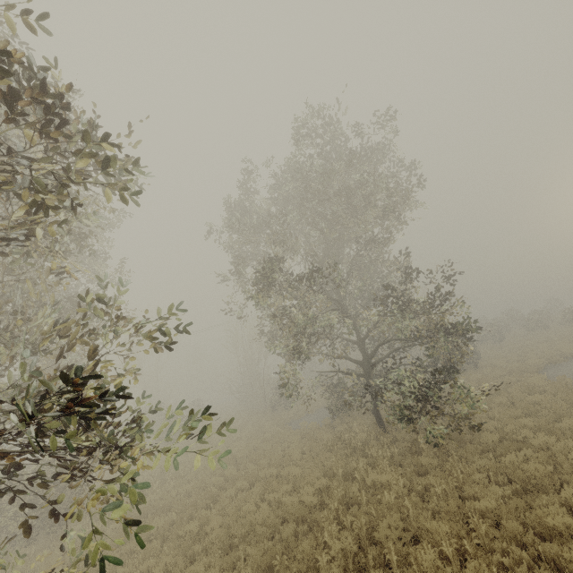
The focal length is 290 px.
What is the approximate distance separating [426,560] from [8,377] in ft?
27.1

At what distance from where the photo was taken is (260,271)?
33.1 feet

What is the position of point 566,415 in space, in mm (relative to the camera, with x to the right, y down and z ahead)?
(10597, 4900, 10852)

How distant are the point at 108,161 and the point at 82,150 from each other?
0.85 ft

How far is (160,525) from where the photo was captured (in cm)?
1063

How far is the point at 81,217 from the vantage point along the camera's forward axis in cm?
516

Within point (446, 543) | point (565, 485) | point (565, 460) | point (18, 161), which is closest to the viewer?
point (18, 161)

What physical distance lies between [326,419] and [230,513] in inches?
389

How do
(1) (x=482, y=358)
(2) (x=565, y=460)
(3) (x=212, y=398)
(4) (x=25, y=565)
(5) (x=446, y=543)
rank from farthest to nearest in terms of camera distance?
1. (3) (x=212, y=398)
2. (1) (x=482, y=358)
3. (4) (x=25, y=565)
4. (2) (x=565, y=460)
5. (5) (x=446, y=543)

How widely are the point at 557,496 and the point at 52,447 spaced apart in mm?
10209

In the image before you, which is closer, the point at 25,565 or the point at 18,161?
the point at 18,161

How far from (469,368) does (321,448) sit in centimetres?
1434

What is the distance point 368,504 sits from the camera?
346 inches

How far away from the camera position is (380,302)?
1160 cm

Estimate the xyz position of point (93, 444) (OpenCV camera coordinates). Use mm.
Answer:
(-2941, 2409, 4367)

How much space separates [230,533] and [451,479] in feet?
22.7

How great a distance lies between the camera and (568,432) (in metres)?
9.60

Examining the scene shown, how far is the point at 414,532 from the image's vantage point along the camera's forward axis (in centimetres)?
711

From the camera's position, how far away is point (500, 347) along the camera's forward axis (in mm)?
26516

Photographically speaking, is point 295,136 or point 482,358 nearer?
point 295,136

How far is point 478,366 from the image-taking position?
22.5 meters
